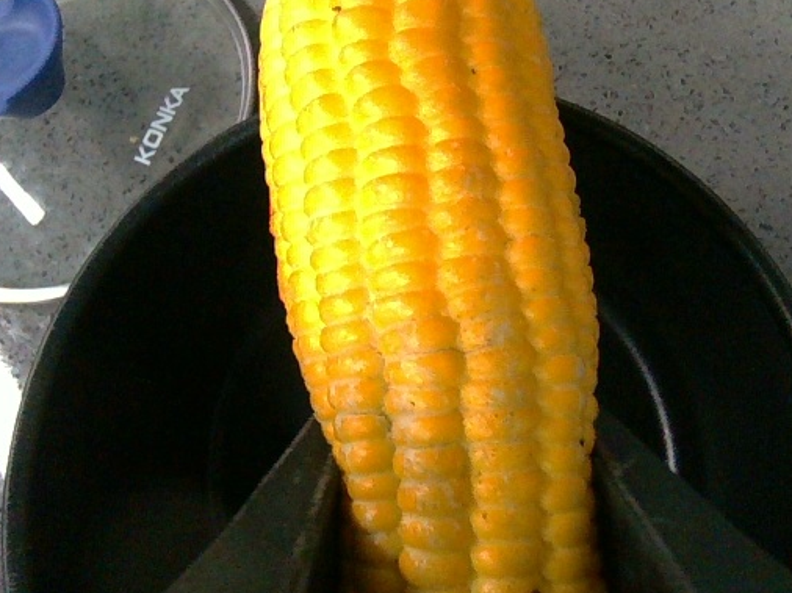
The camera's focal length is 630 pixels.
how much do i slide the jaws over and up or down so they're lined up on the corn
0.005 m to the left and 0.034 m up should do it.
